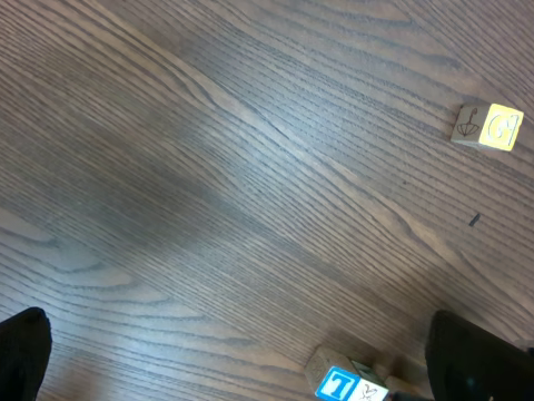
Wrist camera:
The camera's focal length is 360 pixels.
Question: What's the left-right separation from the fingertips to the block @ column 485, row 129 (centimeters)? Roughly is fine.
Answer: 19cm right.

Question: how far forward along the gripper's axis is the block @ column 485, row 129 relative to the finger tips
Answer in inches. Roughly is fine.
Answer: 8in.

